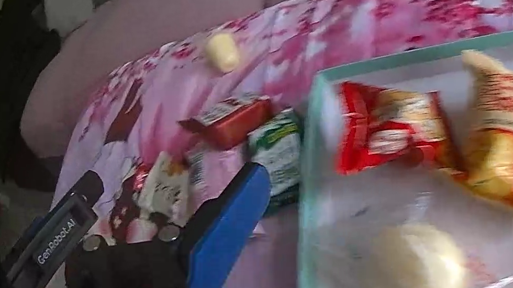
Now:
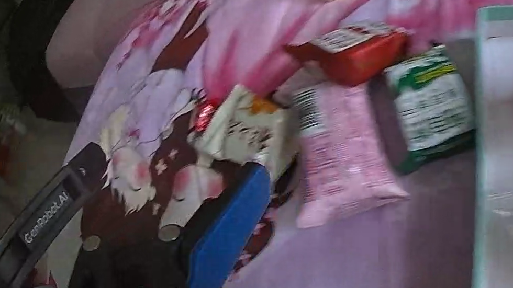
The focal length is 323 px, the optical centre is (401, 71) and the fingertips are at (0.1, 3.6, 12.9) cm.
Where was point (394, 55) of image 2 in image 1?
[259, 119]
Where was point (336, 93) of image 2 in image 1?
[214, 156]
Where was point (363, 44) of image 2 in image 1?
[230, 116]
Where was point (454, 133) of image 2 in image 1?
[290, 183]
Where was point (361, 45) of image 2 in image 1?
[228, 117]
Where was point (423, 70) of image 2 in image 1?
[273, 132]
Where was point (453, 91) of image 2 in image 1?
[292, 148]
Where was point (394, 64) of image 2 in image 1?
[257, 127]
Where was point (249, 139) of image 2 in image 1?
[167, 195]
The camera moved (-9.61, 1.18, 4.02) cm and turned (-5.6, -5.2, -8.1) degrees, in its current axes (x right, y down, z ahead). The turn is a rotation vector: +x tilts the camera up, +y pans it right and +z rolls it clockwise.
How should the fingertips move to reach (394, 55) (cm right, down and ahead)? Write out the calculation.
Match in image 1: (259, 119)
Lens distortion: too large to triangulate
Depth ~ 23.1 cm
Right of the camera = (x - centre x) * depth / focal length = (394 - 401) * 23.1 / 323 = -0.5 cm
Down from the camera = (y - centre y) * depth / focal length = (55 - 71) * 23.1 / 323 = -1.1 cm
From the fingertips = (right, down, depth) - fingertips = (-0.5, -1.1, 23.1) - (0.1, 3.6, 12.9) = (-0.6, -4.7, 10.2) cm
Between the fingers? no
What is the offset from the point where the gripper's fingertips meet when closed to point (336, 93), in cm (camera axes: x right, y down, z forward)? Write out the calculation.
Match in image 1: (214, 156)
Lens distortion: too large to triangulate
Depth ~ 20.3 cm
Right of the camera = (x - centre x) * depth / focal length = (336 - 401) * 20.3 / 323 = -4.1 cm
Down from the camera = (y - centre y) * depth / focal length = (93 - 71) * 20.3 / 323 = 1.4 cm
From the fingertips = (right, down, depth) - fingertips = (-4.1, 1.4, 20.3) - (0.1, 3.6, 12.9) = (-4.2, -2.2, 7.4) cm
Between the fingers? no
